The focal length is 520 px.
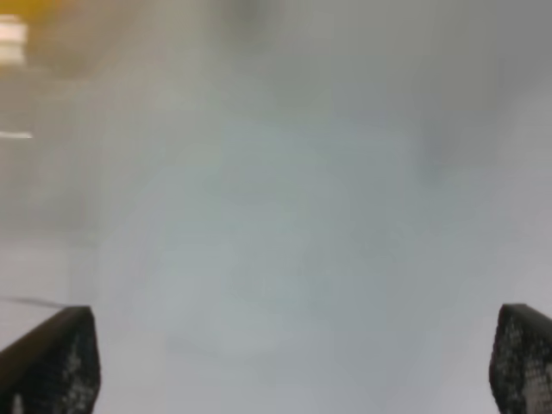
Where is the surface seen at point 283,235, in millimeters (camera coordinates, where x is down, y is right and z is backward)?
(10, 4, -206)

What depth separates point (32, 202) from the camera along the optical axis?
23.5cm

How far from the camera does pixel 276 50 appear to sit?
193 millimetres

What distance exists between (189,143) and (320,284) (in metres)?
0.077

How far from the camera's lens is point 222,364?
22.5 cm

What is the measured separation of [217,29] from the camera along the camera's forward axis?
0.647 ft

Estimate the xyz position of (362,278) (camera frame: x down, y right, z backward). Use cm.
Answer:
(2.6, 3.4, -20.1)

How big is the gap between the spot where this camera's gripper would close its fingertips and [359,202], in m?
0.087

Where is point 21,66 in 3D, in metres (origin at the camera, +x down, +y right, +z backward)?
(-0.061, -0.107, -0.222)

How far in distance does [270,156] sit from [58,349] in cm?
11.8

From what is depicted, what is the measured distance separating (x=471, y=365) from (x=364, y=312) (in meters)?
0.043

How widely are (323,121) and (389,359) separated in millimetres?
96

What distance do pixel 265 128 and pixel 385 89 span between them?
4.7 centimetres

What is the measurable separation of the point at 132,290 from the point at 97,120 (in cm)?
7.5

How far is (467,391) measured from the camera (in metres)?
0.200

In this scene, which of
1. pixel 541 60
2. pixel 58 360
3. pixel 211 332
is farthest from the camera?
pixel 211 332

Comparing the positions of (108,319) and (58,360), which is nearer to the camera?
(58,360)

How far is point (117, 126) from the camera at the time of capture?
0.217 m

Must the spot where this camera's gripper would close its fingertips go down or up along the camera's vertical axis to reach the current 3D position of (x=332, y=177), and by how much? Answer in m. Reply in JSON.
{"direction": "up", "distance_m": 0.043}

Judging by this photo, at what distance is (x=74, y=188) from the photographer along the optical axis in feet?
0.748

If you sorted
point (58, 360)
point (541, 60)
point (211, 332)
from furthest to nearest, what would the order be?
point (211, 332), point (541, 60), point (58, 360)

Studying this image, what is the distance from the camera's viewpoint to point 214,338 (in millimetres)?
224

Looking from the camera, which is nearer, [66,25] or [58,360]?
[58,360]

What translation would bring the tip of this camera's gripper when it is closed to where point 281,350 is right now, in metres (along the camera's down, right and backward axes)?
(0.028, -0.002, -0.097)

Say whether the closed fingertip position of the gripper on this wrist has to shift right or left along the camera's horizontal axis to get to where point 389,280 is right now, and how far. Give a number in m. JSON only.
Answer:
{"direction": "right", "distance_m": 0.039}

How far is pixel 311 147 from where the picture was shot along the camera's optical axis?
0.196 meters
